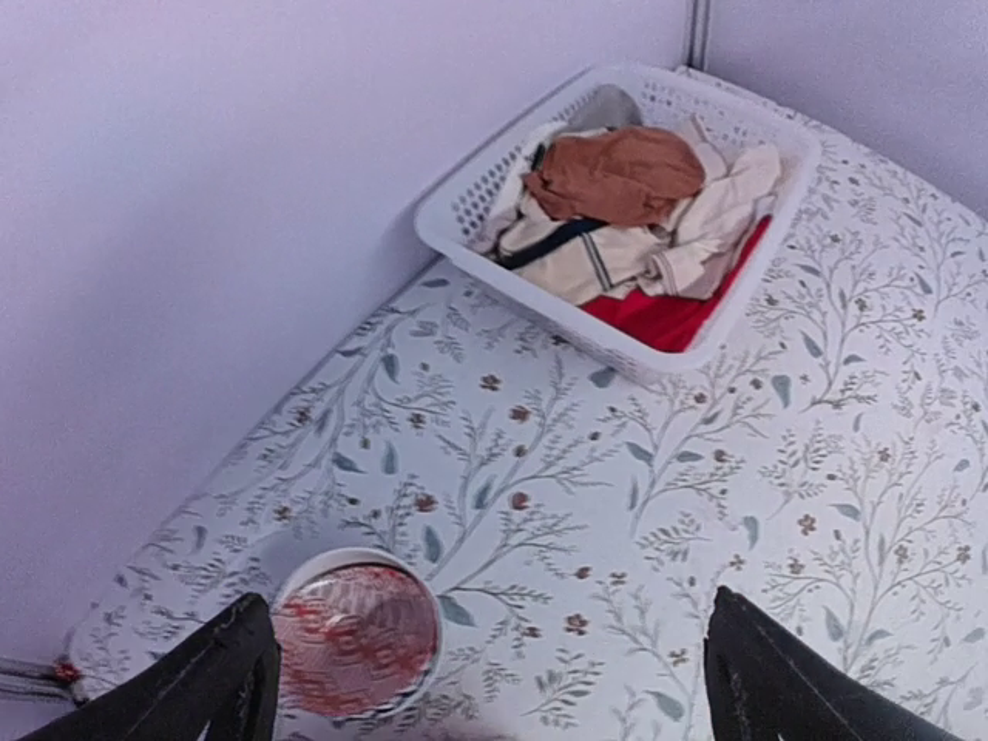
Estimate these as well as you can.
The floral table cover at column 575, row 508 is how far from the camera?
388mm.
Need the left-right offset of the floral table cover at column 575, row 508 wrt the fingertips.
64mm right.
